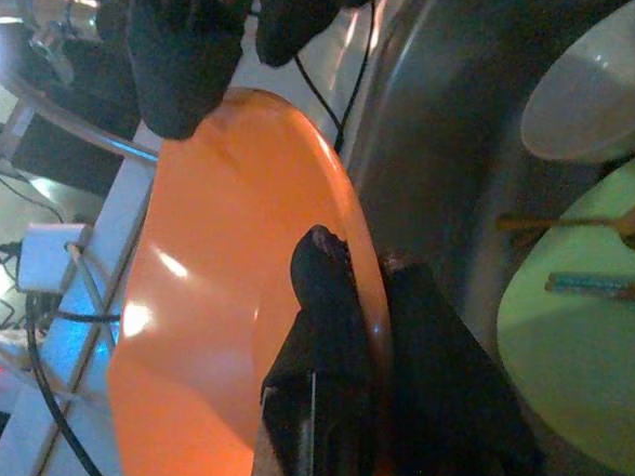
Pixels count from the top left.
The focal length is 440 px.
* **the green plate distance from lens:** 30.1 cm
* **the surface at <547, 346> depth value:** 33.5 cm
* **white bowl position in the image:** <597, 95>
